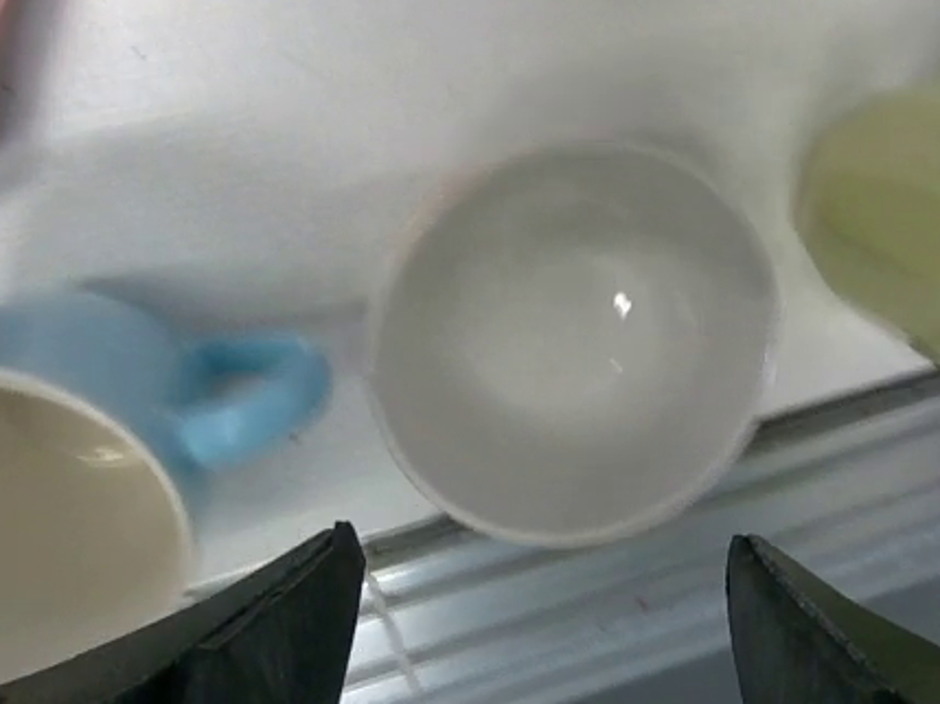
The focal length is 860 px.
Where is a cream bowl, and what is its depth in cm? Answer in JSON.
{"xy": [575, 343], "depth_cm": 30.2}
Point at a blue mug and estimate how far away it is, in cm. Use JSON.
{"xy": [9, 518], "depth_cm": 22.3}
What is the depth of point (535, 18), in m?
0.255
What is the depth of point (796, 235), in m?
0.305
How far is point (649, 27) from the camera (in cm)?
26.4
